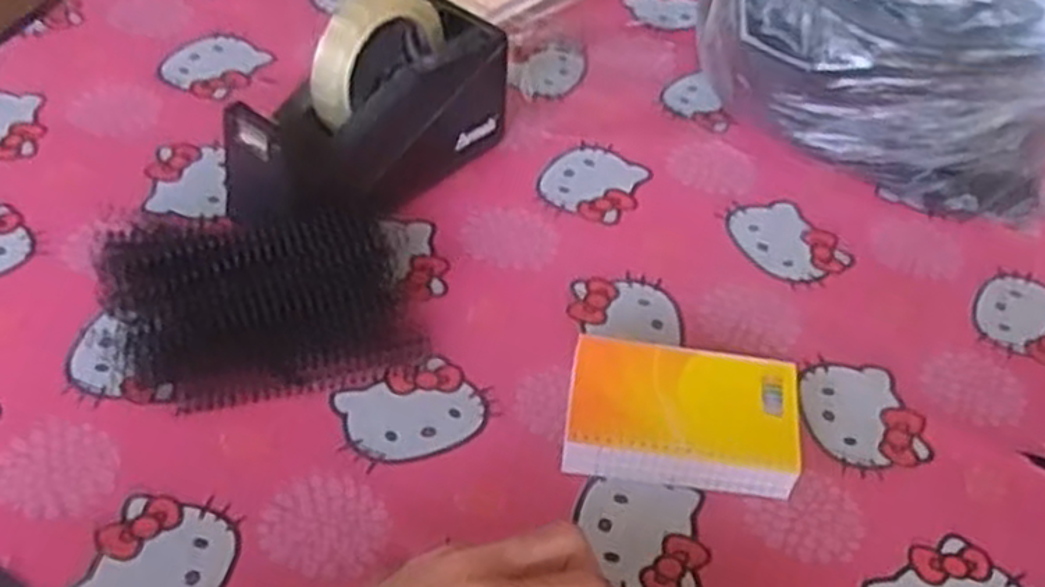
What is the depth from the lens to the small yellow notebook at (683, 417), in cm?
58.0
